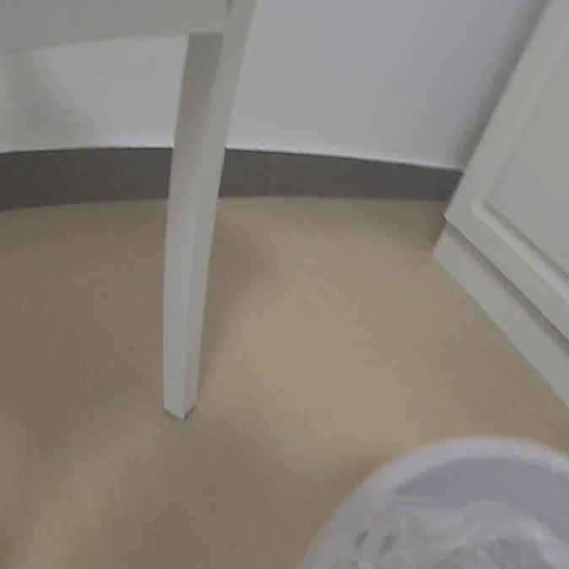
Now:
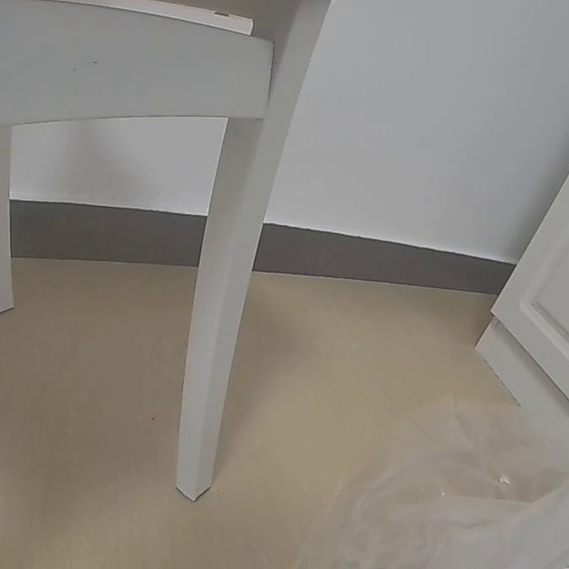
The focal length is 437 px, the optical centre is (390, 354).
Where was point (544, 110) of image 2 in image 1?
[486, 17]
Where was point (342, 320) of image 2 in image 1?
[300, 237]
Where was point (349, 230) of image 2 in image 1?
[298, 149]
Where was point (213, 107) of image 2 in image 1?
[180, 26]
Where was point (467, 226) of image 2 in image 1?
[416, 136]
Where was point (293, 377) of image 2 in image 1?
[259, 294]
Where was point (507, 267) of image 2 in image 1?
[456, 174]
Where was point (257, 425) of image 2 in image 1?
[232, 342]
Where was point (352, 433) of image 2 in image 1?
[323, 341]
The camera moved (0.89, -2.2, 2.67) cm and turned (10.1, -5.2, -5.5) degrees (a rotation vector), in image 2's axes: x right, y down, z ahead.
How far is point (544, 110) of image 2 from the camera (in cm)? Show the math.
In image 1: (486, 17)
Lens distortion: too large to triangulate
Depth ≈ 75.8 cm
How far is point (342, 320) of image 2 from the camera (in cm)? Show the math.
In image 1: (300, 237)
Lens distortion: small
Corrected for the turn = (300, 237) rotated by (-10.1, 5.2, 5.5) degrees = (350, 312)
Shift in x = 350 − 342 = 8 px, too small to triangulate
Depth ≈ 73.8 cm
